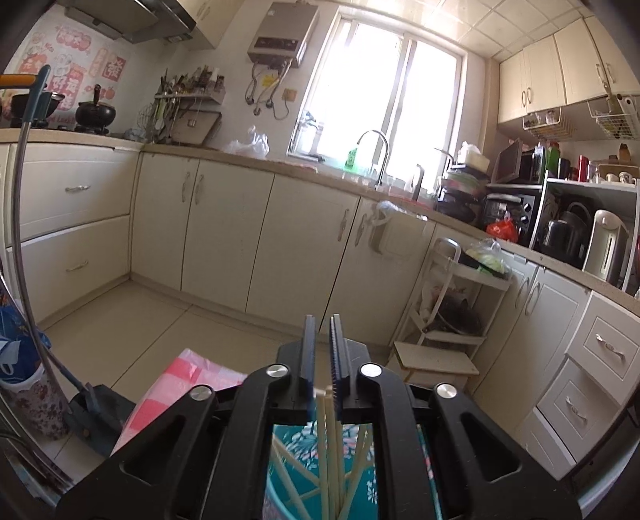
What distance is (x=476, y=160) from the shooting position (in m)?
1.19

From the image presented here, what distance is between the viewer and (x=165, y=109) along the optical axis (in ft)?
3.88

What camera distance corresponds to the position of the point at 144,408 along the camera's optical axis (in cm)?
20.4

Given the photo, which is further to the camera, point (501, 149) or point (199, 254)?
point (501, 149)

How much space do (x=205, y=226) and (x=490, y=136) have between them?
1925 mm

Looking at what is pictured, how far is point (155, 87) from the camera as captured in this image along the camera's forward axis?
1.13 metres

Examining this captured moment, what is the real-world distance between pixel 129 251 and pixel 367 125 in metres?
1.66

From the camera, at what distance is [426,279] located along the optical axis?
102.8cm

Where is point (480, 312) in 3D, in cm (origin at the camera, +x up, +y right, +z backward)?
(-25.7, 79.6, -100.2)

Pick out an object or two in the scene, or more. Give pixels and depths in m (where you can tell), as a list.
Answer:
- dustpan (96, 412)
- basket (296, 452)
- blue bag (16, 352)
- white shelf trolley (460, 304): 0.989 m

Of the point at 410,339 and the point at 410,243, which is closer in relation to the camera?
the point at 410,243

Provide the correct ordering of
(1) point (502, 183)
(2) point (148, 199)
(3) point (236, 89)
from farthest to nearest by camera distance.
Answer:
(3) point (236, 89)
(1) point (502, 183)
(2) point (148, 199)

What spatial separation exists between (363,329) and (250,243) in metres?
0.67

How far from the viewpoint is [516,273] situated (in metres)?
0.82

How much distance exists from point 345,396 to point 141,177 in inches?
53.49

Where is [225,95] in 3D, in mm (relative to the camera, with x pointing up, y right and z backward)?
(1122, -634, -1313)

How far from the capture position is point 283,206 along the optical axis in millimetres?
1011

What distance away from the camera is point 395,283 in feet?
3.56
